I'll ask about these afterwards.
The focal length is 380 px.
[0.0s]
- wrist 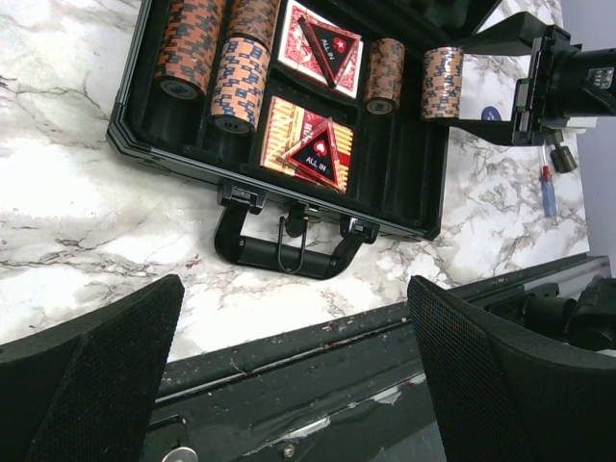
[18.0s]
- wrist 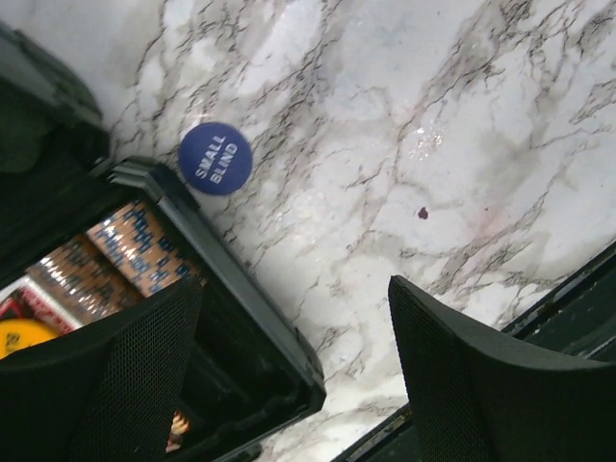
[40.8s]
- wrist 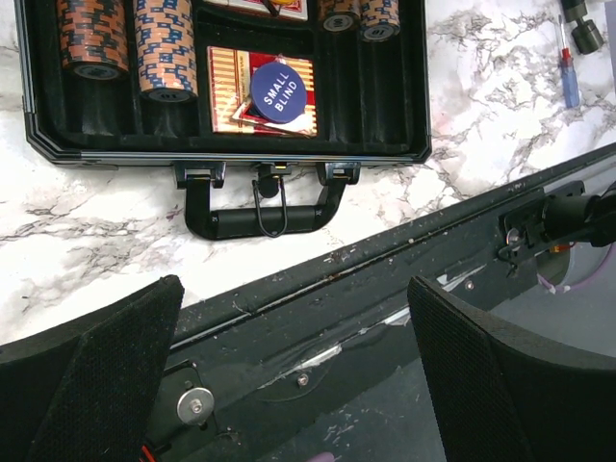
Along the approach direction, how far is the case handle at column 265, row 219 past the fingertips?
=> About 5.2in along the axis.
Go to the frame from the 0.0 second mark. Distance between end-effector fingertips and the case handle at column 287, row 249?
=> It measures 7.4in.
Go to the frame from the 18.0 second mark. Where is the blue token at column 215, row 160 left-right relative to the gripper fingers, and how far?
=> About 2.2in to the left.
